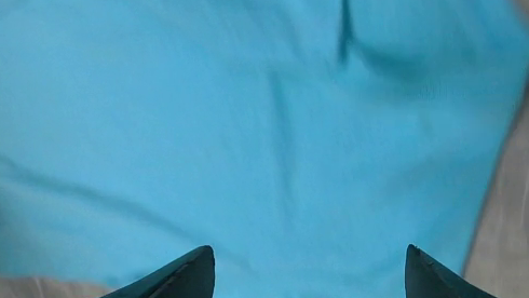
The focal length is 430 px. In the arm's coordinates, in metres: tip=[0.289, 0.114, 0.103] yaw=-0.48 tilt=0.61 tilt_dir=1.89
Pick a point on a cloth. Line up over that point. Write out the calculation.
Cloth: pixel (298, 109)
Spot straight below the gripper: (392, 169)
Error right in the image ≈ -0.055 m
Error up in the image ≈ 0.025 m
Image right, in the arm's axes = (cos(yaw), sin(yaw)) = (cos(-0.48), sin(-0.48)) = (0.887, -0.462)
Image up, in the arm's axes = (-sin(yaw), cos(yaw)) = (0.462, 0.887)
Move = error right × image right + error up × image up = -0.055 × (0.887, -0.462) + 0.025 × (0.462, 0.887) = (-0.037, 0.048) m
Target = tip + move = (0.289, 0.114) + (-0.037, 0.048) = (0.252, 0.162) m
Distance to move = √((-0.037)² + 0.048²) = 0.061 m
Lined up before the move (within 0.02 m)? 0.061 ≥ 0.02, so no
